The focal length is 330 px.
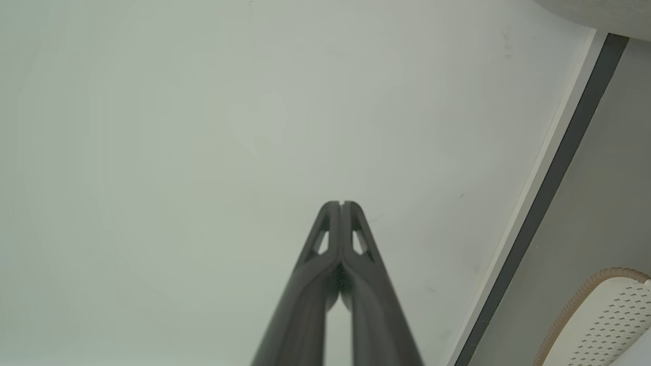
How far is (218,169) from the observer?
62.9cm

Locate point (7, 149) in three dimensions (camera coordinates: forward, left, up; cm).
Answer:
(60.0, 57.5, 6.1)

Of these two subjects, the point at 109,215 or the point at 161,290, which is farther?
the point at 161,290

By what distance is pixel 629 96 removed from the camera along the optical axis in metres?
0.500

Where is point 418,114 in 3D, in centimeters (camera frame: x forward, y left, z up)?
(57.1, -16.2, 12.1)

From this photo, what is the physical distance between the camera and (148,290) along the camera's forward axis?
0.787 m

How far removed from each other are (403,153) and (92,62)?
1.761 ft

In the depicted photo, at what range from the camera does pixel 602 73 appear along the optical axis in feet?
1.731

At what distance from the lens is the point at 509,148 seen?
0.605m

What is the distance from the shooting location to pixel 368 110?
1.868 ft

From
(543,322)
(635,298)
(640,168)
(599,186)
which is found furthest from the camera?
(543,322)

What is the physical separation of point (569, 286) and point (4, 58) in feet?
3.478

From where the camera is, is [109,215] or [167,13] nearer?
[167,13]

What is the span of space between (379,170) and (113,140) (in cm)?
48.4

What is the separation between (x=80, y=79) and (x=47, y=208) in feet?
0.974

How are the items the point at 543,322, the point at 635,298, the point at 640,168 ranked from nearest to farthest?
the point at 635,298
the point at 640,168
the point at 543,322

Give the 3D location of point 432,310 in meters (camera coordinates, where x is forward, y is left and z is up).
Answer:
(0.829, -0.276, -0.332)

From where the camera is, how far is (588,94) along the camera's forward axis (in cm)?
54.4

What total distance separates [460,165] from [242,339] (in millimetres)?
712

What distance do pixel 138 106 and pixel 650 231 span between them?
2.756 feet

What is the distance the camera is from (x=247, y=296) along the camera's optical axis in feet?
2.619

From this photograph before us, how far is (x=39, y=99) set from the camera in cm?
56.0
